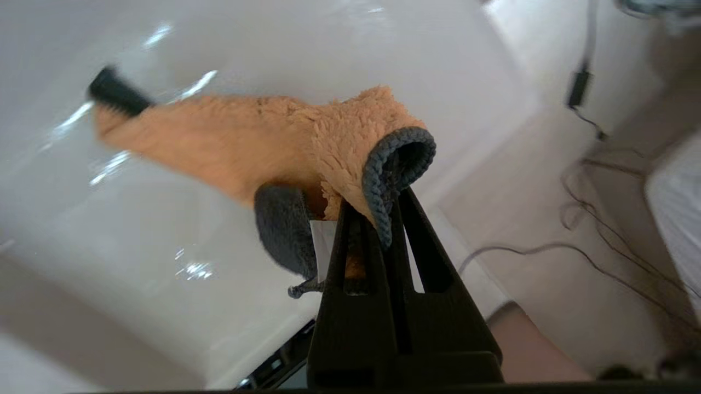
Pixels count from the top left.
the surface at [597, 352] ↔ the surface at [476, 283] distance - 72.4 centimeters
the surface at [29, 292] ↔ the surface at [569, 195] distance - 148.6 centimeters
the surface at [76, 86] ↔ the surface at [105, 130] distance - 3.7 centimeters
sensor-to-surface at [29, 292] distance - 24.6 centimeters
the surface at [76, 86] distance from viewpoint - 23.2 centimeters
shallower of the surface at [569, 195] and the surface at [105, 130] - The surface at [105, 130]
